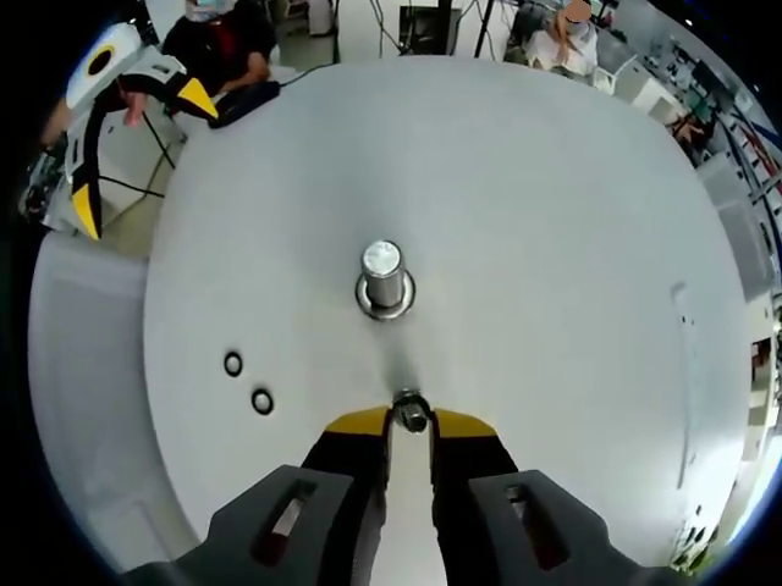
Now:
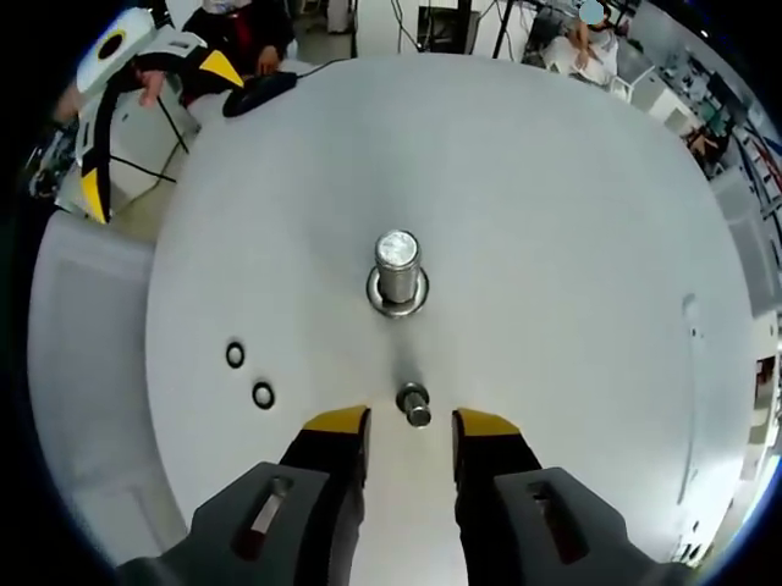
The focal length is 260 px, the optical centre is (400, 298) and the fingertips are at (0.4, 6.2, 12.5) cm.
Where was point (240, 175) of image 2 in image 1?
[227, 187]
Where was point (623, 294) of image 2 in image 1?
[610, 286]
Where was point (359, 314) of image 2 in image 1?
[349, 320]
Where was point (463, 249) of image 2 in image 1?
[448, 250]
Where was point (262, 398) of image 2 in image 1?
[262, 404]
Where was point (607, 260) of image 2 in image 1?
[593, 253]
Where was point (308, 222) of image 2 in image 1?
[296, 232]
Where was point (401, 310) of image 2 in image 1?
[390, 313]
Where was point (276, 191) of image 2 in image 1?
[264, 202]
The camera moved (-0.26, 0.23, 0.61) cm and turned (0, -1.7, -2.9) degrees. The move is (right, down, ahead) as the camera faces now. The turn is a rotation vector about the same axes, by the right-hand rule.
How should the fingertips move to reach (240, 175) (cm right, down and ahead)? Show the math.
In image 1: (227, 187)
Lens distortion: too large to triangulate
Estimated depth ≈ 20.0 cm
Right of the camera ≈ -15.8 cm
Down from the camera ≈ -12.2 cm
From the fingertips = (right, down, depth) − fingertips = (-15.8, -12.2, 20.0) − (0.4, 6.2, 12.5) = (-16.2, -18.4, 7.5) cm
Would the fingertips close on that exact spot? no
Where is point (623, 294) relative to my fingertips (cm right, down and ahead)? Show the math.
In image 1: (610, 286)
Lens distortion: too large to triangulate
Estimated depth ≈ 16.5 cm
Right of the camera ≈ 19.5 cm
Down from the camera ≈ -0.3 cm
From the fingertips = (right, down, depth) − fingertips = (19.5, -0.3, 16.5) − (0.4, 6.2, 12.5) = (19.1, -6.5, 4.0) cm
Would the fingertips close on that exact spot? no
